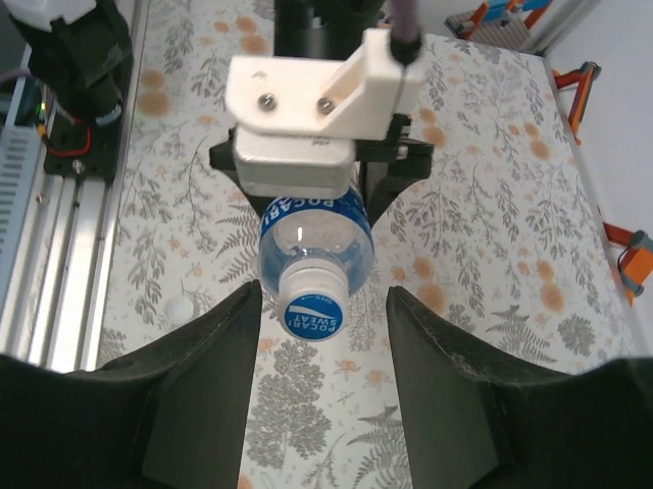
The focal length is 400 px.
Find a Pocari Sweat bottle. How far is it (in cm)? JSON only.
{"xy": [316, 257], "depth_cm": 18.1}
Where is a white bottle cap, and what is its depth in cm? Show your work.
Location: (313, 287)
Edge pixels: (313, 258), (313, 340)
Size in pixels = 340 - 258 = 82 px
Physical size: about 3.6 cm
Distance = focal length * physical size / size in pixels = 400 * 3.6 / 82 = 17.6 cm
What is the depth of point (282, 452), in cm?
40.6
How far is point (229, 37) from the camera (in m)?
0.59
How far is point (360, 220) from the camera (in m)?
0.20
